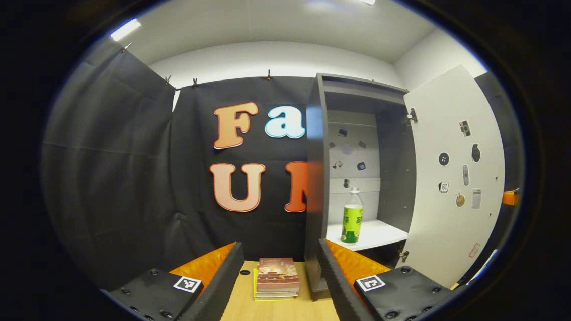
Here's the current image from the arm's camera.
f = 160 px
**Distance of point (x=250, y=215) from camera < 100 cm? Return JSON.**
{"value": true}

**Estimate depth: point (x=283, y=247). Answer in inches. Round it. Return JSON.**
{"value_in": 32}

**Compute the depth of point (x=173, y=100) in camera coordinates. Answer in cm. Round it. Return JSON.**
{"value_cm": 92}

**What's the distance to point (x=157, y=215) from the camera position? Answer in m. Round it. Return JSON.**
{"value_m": 0.63}

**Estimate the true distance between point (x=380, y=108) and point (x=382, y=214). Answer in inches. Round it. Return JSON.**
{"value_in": 23}

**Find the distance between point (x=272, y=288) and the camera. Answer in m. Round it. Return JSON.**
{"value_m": 0.42}

